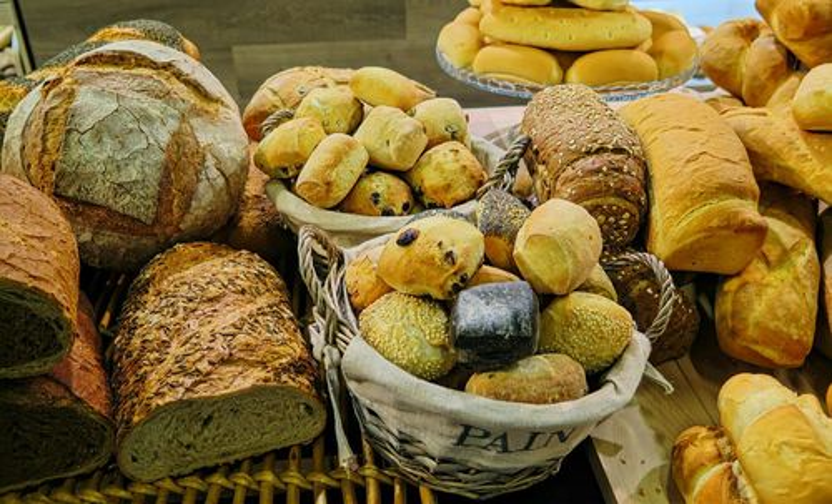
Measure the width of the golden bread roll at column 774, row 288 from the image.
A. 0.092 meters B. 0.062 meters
A. 0.092 meters
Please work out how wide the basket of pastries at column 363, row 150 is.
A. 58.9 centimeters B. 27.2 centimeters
B. 27.2 centimeters
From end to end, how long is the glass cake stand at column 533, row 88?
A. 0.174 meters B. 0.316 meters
B. 0.316 meters
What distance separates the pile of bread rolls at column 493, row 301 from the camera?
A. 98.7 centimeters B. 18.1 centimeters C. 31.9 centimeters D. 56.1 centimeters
A. 98.7 centimeters
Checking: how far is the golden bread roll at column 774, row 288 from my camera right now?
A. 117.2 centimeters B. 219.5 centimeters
A. 117.2 centimeters
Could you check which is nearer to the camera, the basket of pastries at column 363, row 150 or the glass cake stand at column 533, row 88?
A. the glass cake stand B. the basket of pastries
B. the basket of pastries
